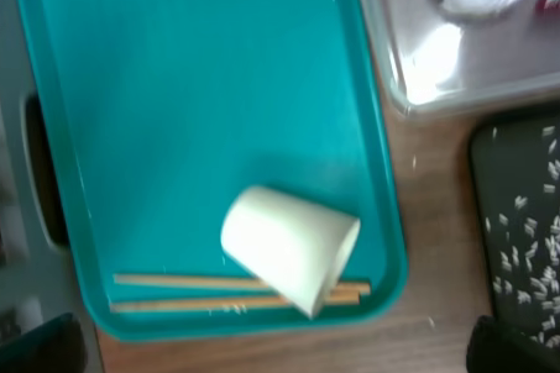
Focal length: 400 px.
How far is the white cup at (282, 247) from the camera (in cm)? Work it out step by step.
Real span: about 6.3 cm
Edge pixels: (266, 282), (304, 201)
Span in pixels = sqrt((304 - 266)^2 + (282 - 201)^2) = 89 px
Depth = focal length * real span / span in pixels = 400 * 6.3 / 89 = 28.3 cm
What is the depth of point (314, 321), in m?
0.319
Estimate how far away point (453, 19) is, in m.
0.280
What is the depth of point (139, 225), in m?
0.378
